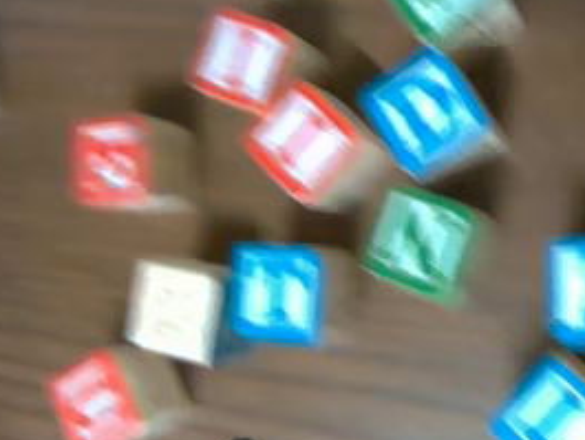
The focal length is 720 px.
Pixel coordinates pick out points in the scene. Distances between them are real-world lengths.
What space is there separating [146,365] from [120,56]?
12.7 centimetres

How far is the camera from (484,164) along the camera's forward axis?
24.2 cm

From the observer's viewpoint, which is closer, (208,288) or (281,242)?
(208,288)

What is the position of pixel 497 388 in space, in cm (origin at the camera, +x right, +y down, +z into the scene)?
(7.0, 5.7, 23.5)

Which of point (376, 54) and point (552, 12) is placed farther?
point (376, 54)

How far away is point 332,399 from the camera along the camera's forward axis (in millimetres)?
262

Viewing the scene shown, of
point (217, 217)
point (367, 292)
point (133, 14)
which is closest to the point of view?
point (367, 292)

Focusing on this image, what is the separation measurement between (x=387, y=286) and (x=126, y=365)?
0.097 metres

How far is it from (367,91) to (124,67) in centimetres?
10.8

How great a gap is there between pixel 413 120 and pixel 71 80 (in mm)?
166

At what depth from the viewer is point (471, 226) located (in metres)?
0.212

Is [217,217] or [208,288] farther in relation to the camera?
[217,217]

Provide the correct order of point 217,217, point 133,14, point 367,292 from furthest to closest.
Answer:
point 133,14, point 217,217, point 367,292

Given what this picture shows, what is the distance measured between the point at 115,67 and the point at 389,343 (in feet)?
0.531

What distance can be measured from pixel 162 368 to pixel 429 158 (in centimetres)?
13.5

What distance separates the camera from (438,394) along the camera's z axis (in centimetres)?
24.4

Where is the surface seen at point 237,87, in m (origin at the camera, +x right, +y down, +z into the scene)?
(-0.017, -0.045, 0.253)

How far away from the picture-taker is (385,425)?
0.829 ft

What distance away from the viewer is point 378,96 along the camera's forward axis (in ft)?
0.750

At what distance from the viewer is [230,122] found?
0.289 meters

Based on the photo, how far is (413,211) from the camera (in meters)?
0.221

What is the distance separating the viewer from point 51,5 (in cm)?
33.2

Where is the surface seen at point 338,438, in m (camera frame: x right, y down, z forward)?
(0.018, 0.079, 0.260)
